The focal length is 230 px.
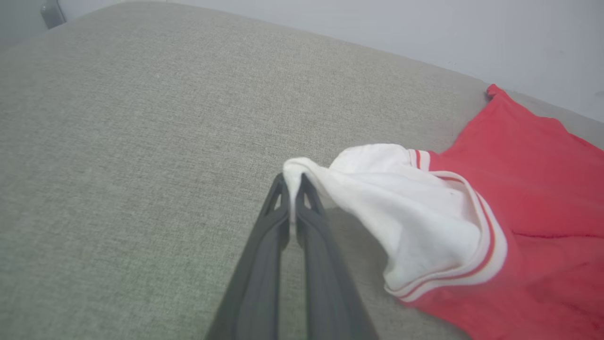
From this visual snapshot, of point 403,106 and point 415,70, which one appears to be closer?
point 403,106

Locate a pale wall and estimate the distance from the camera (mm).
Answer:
(424,29), 518 mm

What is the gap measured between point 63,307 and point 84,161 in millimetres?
89

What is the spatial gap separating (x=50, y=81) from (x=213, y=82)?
14.1 cm

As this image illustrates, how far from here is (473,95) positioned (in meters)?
0.324

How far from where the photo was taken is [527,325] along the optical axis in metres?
0.134

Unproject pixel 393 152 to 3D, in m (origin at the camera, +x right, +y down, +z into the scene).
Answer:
(0.059, -0.007, 0.146)

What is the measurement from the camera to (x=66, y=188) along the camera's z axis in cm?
13.9

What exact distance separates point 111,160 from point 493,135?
367 millimetres

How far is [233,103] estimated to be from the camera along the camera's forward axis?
0.208 metres

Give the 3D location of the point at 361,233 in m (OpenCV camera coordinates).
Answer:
(0.041, 0.047, 0.157)

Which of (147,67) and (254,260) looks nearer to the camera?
(254,260)

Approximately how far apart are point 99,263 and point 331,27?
0.589 m

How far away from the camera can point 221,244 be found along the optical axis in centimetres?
13.8

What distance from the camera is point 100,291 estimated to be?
0.376 feet

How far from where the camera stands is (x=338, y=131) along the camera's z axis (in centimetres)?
21.0

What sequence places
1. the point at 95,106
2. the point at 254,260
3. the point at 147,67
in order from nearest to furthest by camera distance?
the point at 254,260 → the point at 95,106 → the point at 147,67

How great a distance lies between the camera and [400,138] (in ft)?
0.725
